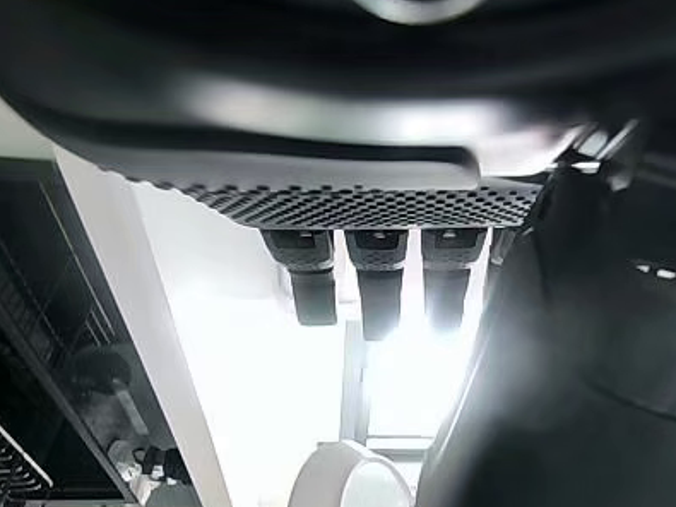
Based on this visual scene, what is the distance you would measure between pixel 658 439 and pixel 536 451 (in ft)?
0.051

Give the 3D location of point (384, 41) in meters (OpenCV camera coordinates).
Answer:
(0.005, -0.021, 0.055)

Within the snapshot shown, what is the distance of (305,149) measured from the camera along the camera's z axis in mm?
66

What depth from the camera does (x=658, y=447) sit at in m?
0.059

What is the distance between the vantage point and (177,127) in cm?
6.6

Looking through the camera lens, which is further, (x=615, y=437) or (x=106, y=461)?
(x=106, y=461)

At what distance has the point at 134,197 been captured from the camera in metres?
0.391

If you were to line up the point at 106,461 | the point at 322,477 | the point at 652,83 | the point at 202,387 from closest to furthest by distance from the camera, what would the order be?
the point at 652,83
the point at 322,477
the point at 202,387
the point at 106,461

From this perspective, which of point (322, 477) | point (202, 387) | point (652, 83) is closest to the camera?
point (652, 83)

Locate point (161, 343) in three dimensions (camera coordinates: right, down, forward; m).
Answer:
(-0.160, 0.085, 0.502)

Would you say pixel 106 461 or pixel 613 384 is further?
pixel 106 461

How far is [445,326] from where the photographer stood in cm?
18.0

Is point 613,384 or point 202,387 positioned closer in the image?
point 613,384

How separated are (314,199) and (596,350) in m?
0.053

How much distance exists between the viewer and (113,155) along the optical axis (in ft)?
0.234

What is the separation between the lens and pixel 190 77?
61 mm

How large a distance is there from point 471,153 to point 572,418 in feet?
0.116

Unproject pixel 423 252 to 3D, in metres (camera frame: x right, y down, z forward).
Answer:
(0.025, 0.000, 0.151)

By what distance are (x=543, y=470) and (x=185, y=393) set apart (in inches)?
21.46

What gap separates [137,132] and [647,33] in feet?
0.184

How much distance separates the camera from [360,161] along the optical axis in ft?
0.218

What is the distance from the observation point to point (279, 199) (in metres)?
0.091

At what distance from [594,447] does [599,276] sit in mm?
23
